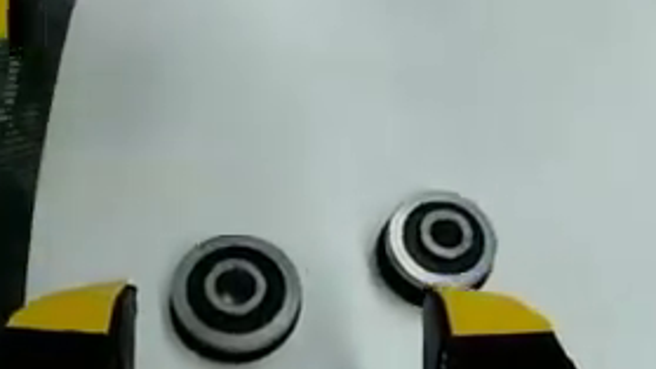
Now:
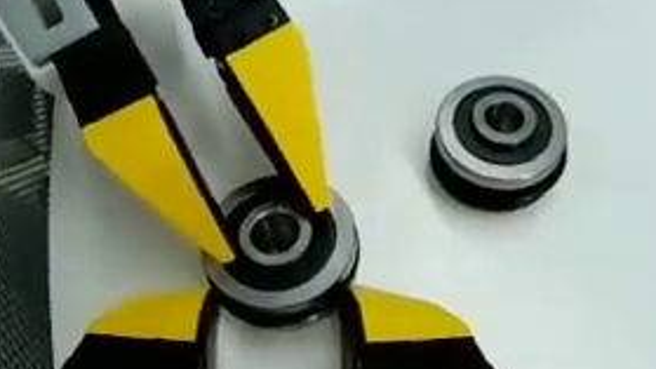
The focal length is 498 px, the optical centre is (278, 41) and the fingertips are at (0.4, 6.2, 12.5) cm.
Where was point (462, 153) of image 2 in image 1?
[403, 255]
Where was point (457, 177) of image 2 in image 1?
[394, 272]
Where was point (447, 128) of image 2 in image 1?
[397, 228]
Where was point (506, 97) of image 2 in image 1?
[453, 215]
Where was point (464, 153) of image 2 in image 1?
[405, 255]
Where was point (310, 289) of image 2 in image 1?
[255, 338]
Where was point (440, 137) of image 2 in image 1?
[389, 234]
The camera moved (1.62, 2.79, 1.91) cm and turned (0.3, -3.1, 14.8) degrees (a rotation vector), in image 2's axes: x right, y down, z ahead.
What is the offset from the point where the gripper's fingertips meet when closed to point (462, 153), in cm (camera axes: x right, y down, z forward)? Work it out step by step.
Match in image 1: (403, 255)
Lens distortion: too large to triangulate
Depth ≈ 13.4 cm
Right of the camera ≈ 5.3 cm
Down from the camera ≈ 3.2 cm
From the fingertips = (right, down, depth) − fingertips = (5.3, 3.2, 13.4) − (0.4, 6.2, 12.5) = (4.9, -3.0, 0.9) cm
Would the fingertips close on that exact spot? no
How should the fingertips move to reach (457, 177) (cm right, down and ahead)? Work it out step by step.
Match in image 1: (394, 272)
Lens distortion: too large to triangulate
Depth ≈ 13.4 cm
Right of the camera ≈ 5.2 cm
Down from the camera ≈ 3.9 cm
From the fingertips = (right, down, depth) − fingertips = (5.2, 3.9, 13.4) − (0.4, 6.2, 12.5) = (4.8, -2.3, 0.9) cm
Would the fingertips close on that exact spot? no
